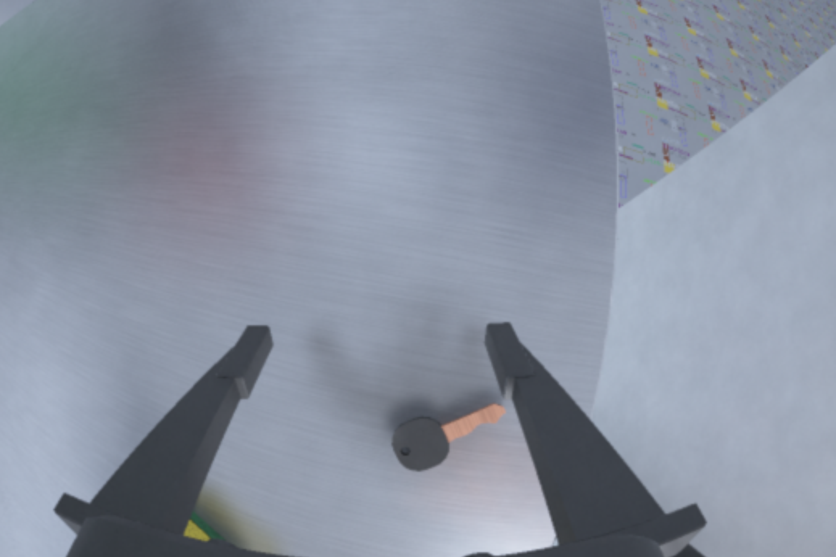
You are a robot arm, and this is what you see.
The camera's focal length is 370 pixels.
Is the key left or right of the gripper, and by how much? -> Looks like 2.2 centimetres to the right.
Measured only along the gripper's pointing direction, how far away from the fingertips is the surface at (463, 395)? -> Looks like 0.9 centimetres.
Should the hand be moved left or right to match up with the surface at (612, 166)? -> right
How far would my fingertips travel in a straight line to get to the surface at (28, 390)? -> The gap is 26.6 centimetres.
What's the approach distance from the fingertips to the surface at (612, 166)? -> Approx. 5.6 centimetres.
